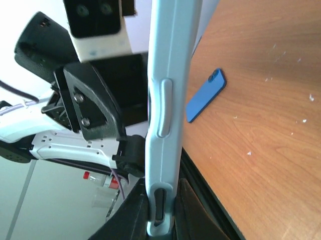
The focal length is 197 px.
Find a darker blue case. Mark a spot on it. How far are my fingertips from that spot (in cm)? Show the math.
Where the fingertips would meet: at (163, 185), depth ~ 9.6 cm
Darker blue case: at (206, 95), depth ~ 48.1 cm
Forward = object depth - fingertip depth = 48.1 - 9.6 = 38.5 cm
Right of the fingertips ~ 11.0 cm
Down from the fingertips ~ -9.1 cm
Straight-line distance = sqrt(forward**2 + right**2 + down**2) = sqrt(38.5**2 + 11.0**2 + (-9.1)**2) = 41.1 cm
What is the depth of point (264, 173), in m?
0.274
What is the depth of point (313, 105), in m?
0.244
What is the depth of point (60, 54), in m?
0.217
